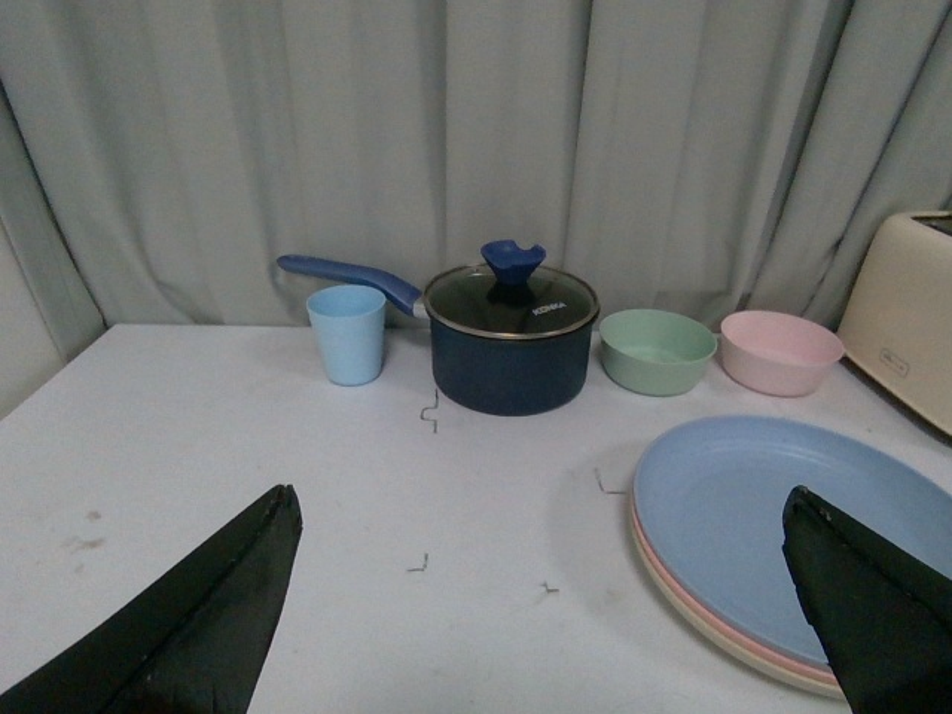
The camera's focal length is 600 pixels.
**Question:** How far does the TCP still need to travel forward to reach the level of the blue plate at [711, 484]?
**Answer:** 28.1 centimetres

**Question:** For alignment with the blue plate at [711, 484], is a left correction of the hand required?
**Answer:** no

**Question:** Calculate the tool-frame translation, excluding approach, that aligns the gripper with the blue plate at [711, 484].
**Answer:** 17.9 centimetres right, 24.6 centimetres down

